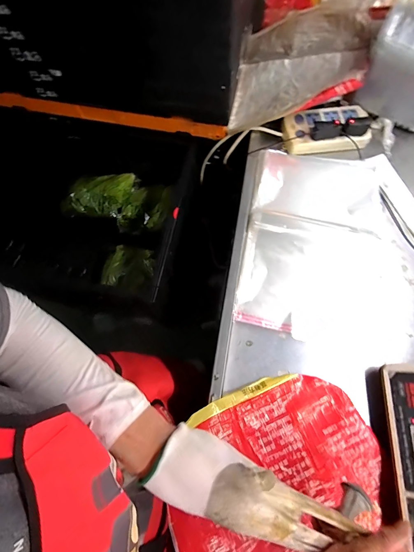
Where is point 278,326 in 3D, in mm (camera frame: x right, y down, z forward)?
(128, 91, 527)

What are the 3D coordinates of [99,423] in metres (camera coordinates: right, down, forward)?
(-0.103, 0.141, 0.282)

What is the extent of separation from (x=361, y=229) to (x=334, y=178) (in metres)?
0.130

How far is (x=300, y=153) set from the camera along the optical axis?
2.138 ft

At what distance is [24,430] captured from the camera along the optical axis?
18.1cm

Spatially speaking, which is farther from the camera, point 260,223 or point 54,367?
point 260,223

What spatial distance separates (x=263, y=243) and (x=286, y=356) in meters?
0.215

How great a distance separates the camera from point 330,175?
0.637 metres

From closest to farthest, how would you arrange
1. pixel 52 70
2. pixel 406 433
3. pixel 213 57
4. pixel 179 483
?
pixel 179 483 < pixel 406 433 < pixel 213 57 < pixel 52 70

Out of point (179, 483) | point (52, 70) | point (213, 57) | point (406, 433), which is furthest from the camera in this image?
point (52, 70)

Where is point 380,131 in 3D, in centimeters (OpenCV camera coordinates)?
(40.4, -33.6, 68.4)

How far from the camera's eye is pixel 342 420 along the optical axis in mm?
480

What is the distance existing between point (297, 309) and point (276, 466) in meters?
0.256

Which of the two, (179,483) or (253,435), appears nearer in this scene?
(179,483)

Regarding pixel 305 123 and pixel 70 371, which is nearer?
pixel 70 371

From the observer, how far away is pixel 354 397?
0.496 m

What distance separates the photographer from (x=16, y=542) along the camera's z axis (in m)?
0.154

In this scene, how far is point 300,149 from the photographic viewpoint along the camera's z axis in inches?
25.48

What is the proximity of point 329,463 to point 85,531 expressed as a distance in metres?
0.403

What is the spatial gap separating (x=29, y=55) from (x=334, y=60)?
0.643m

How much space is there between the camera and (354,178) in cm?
63.6

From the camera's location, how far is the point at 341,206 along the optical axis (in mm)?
612

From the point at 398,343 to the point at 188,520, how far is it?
44.6cm
